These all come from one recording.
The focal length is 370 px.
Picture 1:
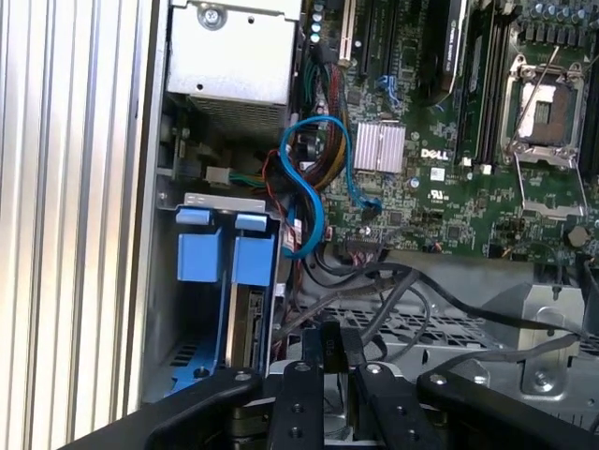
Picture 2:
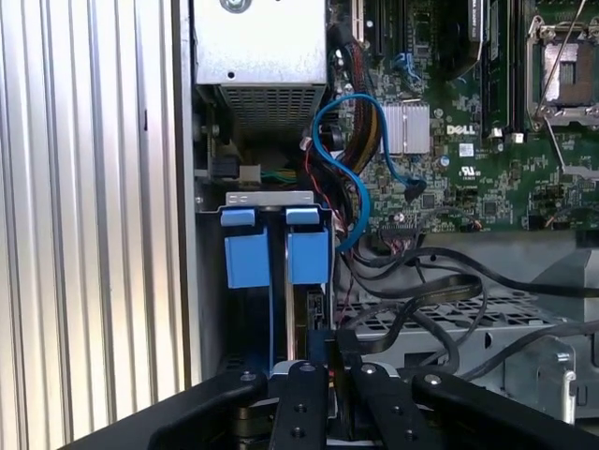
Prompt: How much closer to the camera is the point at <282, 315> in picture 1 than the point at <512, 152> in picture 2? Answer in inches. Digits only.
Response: 2.5

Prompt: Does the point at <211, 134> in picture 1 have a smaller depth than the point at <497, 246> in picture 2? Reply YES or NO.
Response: YES

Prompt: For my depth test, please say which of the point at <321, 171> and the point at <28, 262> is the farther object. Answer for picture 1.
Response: point at <28, 262>

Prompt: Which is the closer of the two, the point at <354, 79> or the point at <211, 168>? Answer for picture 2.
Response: point at <211, 168>

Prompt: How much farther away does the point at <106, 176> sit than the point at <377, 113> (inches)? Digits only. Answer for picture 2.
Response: 3.4

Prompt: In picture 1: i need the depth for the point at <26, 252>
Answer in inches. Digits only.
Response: 13.8

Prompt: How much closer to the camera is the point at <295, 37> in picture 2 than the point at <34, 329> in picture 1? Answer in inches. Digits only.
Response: 7.2

